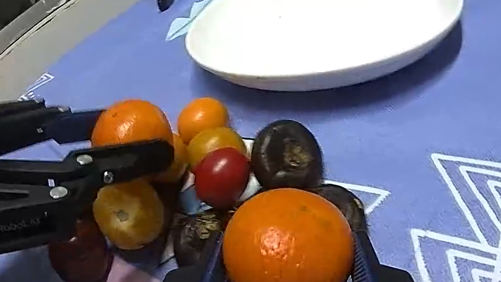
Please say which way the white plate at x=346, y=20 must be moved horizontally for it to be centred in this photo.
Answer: Left
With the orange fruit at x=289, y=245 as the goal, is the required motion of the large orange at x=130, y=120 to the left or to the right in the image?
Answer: Right
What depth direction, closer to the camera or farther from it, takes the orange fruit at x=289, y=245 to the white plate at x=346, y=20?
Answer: Farther
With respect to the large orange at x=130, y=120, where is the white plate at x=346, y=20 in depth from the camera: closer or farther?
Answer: Farther
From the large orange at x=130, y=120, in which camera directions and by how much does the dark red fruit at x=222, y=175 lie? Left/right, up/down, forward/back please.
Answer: Right 1.8 inches, down 1.1 inches, forward 0.2 inches
